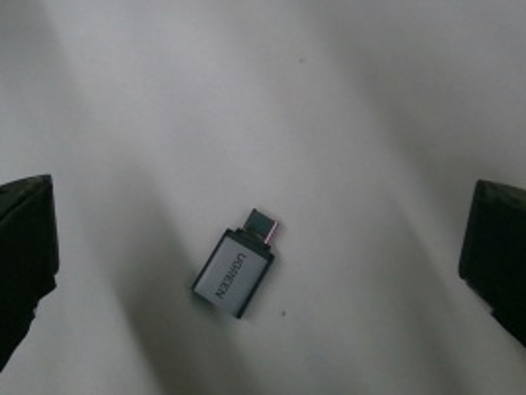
Input: How wide is the small adapter @ column 228, row 280, for grasping purposes? (in inches)
Output: 0.5 inches.
Input: longest dimension the small adapter @ column 228, row 280
(in inches)
Output: 1.0 inches.
